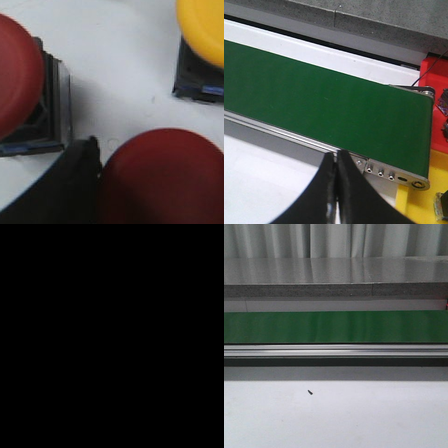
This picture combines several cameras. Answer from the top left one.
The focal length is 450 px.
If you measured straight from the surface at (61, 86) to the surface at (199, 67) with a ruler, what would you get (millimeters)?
My estimate is 56 millimeters.

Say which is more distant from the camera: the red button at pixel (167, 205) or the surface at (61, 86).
The surface at (61, 86) is the farther one.

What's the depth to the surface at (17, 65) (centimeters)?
Looks like 12.4 centimeters.

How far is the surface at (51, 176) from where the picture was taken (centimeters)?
Roughly 10.3 centimeters from the viewpoint.

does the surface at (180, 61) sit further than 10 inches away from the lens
Nope

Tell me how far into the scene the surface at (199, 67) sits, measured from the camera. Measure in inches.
The camera is 6.1 inches from the surface at (199, 67).

